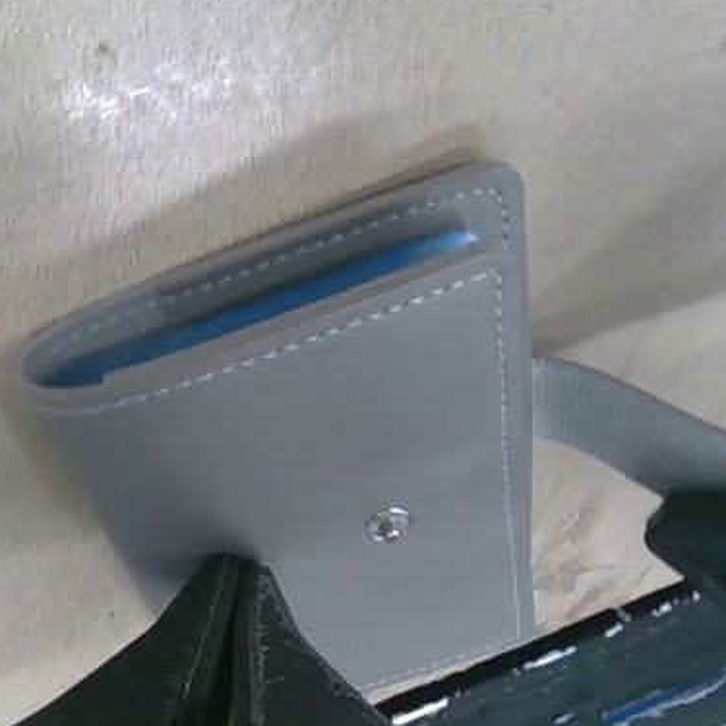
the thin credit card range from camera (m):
0.129
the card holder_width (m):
0.074
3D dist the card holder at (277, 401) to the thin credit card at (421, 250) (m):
0.033
